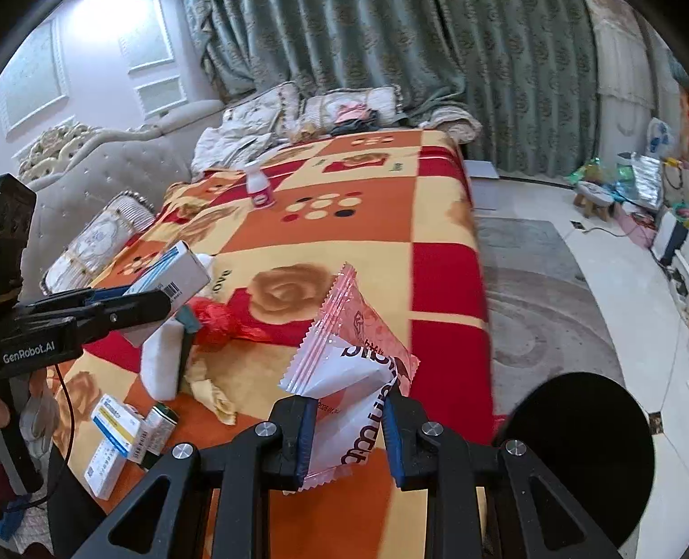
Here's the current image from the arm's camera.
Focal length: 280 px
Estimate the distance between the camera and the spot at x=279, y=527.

Around 5.5 inches.

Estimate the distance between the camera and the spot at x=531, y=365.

Around 25.7 inches.

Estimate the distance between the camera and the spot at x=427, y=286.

Around 11.8 inches.

